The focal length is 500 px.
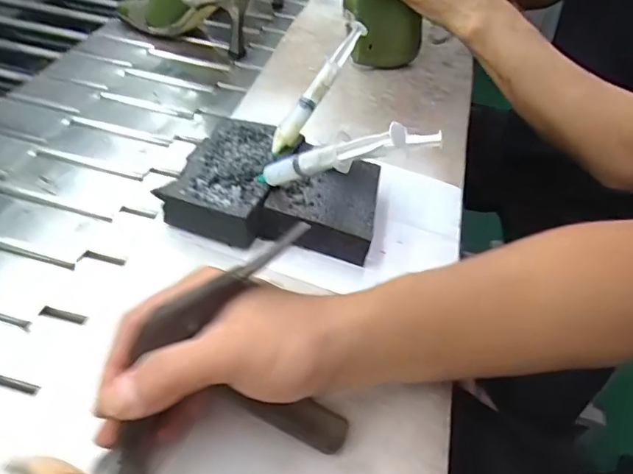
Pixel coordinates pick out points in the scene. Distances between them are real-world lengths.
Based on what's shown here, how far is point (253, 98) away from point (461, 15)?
246 millimetres

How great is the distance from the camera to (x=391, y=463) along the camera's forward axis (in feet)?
0.969

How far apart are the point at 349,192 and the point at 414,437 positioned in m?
0.195

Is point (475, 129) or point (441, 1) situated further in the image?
point (475, 129)

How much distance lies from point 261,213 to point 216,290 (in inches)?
5.86

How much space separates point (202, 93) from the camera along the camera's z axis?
66.5cm

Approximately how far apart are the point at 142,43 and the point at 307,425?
2.145 ft

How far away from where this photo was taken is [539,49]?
51.6cm

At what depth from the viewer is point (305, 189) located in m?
0.411

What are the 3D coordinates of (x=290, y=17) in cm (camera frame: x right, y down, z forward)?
(-4.6, -38.6, 88.1)

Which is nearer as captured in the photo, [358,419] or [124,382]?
[124,382]

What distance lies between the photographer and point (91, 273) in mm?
440

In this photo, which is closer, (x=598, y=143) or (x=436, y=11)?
(x=598, y=143)

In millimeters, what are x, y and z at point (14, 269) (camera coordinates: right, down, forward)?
(-263, 28, 437)

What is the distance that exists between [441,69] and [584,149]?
0.210 metres

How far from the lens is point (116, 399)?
23.6 centimetres

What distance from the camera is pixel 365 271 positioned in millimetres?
402

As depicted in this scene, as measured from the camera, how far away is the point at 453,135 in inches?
21.83

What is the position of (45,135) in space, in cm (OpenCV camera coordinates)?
(-30.4, -11.3, 56.3)

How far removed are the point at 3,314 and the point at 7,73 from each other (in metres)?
0.418

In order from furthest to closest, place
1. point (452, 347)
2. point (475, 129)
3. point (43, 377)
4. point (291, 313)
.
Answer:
point (475, 129) > point (43, 377) > point (452, 347) > point (291, 313)

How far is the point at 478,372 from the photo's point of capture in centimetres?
31.3

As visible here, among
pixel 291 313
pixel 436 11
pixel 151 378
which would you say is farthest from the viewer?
pixel 436 11
